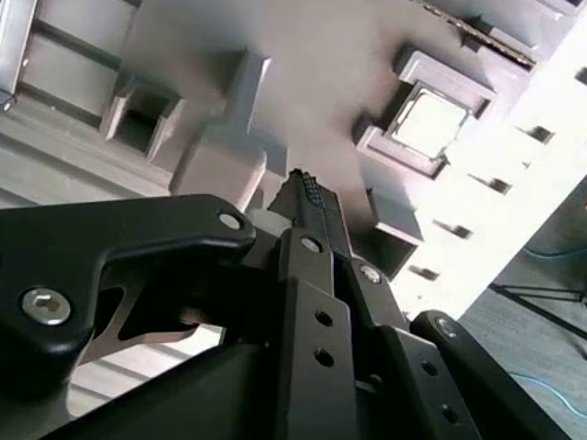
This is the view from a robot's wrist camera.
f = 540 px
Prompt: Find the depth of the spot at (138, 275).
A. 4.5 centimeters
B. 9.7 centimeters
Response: B

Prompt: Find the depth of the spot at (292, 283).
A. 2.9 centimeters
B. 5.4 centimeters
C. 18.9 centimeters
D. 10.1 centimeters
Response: D

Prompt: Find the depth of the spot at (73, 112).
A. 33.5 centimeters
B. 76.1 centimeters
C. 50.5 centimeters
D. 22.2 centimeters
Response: A

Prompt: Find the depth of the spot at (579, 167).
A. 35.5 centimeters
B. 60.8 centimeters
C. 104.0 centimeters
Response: A

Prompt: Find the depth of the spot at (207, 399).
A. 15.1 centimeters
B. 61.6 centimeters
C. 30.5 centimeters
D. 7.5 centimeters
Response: D

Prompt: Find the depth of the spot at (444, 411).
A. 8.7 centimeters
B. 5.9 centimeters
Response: A

